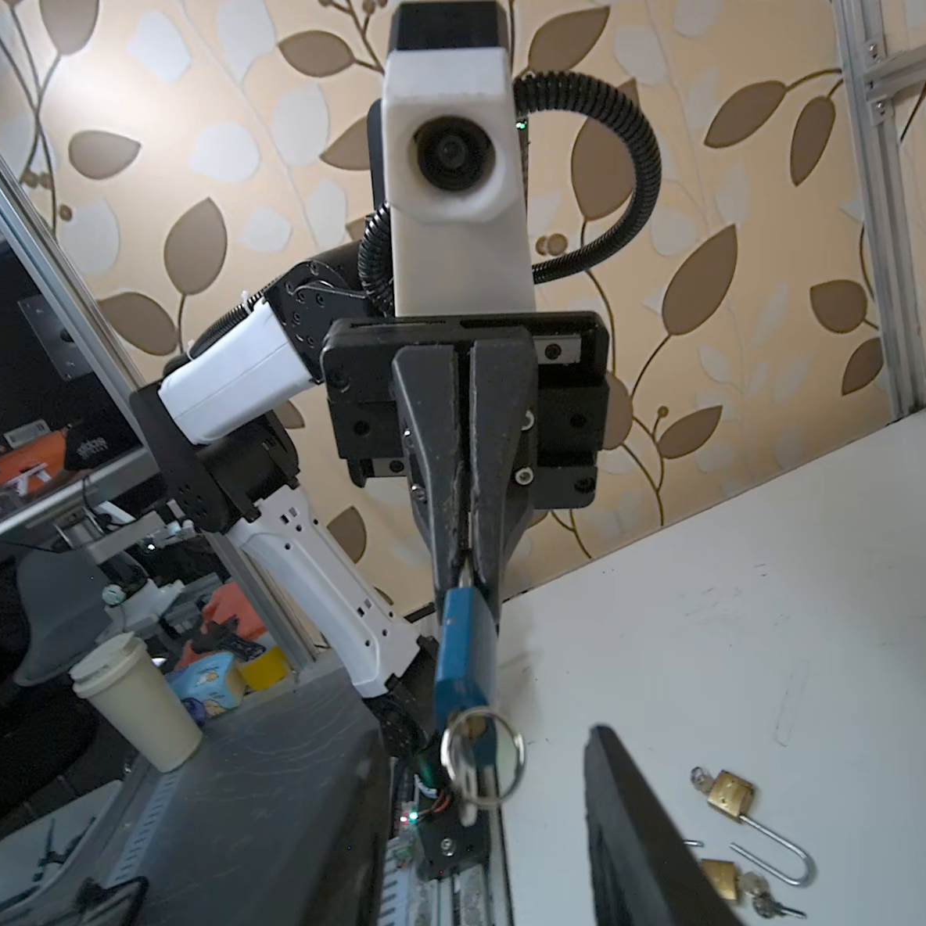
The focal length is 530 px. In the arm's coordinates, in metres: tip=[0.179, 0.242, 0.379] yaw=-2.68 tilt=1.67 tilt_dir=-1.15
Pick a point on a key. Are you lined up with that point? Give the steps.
Key: pixel (471, 780)
Where the gripper would land, going straight down: below the picture
Offset right in the picture ≈ 0.002 m
Offset up in the picture ≈ -0.013 m (as if seen from straight overhead; perspective puts the point's pixel above the landing spot)
Picture right, in the arm's axes = (cos(yaw), sin(yaw)) = (cos(-2.68), sin(-2.68)) = (-0.895, -0.445)
Picture up, in the arm's axes = (-sin(yaw), cos(yaw)) = (0.445, -0.895)
Move = offset right · picture right + offset up · picture up = 0.002 · (-0.895, -0.445) + (-0.013) · (0.445, -0.895) = (-0.008, 0.011) m
Goal = tip + move = (0.179, 0.242) + (-0.008, 0.011) = (0.171, 0.253) m
Length of the move = √((-0.008)² + 0.011²) = 0.014 m
Lined up (within 0.02 m)? 0.014 < 0.02, so yes
